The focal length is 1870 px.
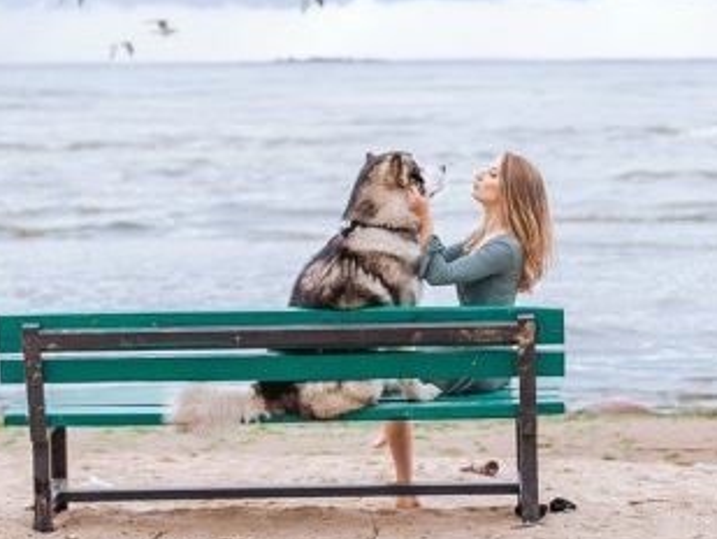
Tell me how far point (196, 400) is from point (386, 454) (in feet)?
12.1

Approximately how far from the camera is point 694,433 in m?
11.6

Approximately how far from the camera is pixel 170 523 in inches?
293

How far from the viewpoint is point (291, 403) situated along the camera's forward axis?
270 inches

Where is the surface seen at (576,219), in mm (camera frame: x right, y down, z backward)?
(3607, -825, -30904)

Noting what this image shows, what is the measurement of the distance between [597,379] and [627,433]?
2529mm

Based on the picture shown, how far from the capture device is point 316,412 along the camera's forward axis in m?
6.80

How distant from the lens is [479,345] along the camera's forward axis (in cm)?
674

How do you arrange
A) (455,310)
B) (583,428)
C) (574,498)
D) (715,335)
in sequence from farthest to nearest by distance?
(715,335)
(583,428)
(574,498)
(455,310)

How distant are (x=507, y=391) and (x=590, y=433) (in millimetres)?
4668

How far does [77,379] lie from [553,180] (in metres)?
35.4

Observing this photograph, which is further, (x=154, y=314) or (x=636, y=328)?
(x=636, y=328)

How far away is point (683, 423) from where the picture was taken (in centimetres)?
1206

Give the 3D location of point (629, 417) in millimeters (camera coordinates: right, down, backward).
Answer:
(1804, 978, -12452)

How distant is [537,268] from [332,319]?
103cm

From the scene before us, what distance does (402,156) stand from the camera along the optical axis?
6.96 m

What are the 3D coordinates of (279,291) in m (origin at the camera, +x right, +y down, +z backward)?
(-0.85, 0.24, -20.27)

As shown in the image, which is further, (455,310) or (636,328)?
(636,328)

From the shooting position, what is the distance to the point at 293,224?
98.0 feet

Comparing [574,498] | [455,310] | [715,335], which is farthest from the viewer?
[715,335]

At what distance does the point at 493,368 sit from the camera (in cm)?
680

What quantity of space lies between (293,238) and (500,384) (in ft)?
66.4

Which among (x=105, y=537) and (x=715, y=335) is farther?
(x=715, y=335)
